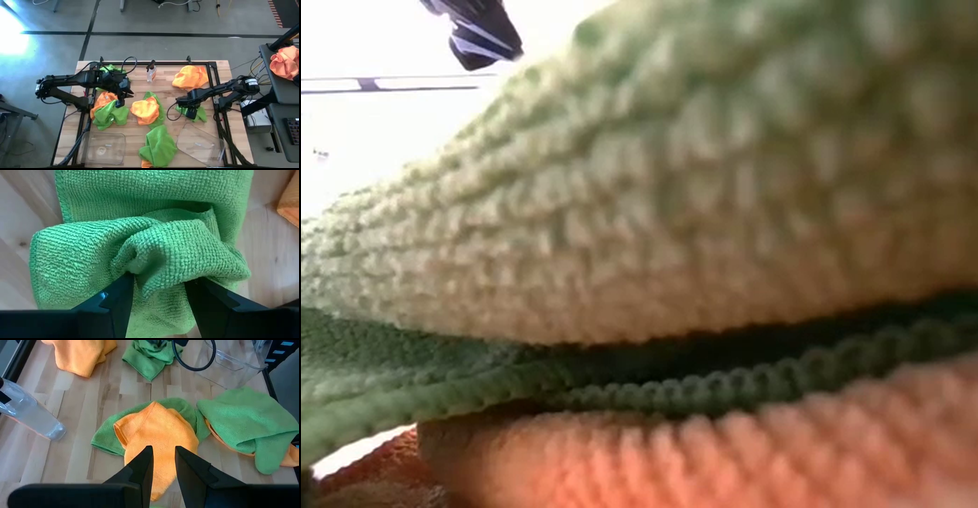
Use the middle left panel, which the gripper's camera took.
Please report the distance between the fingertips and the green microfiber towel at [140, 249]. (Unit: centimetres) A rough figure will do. 4
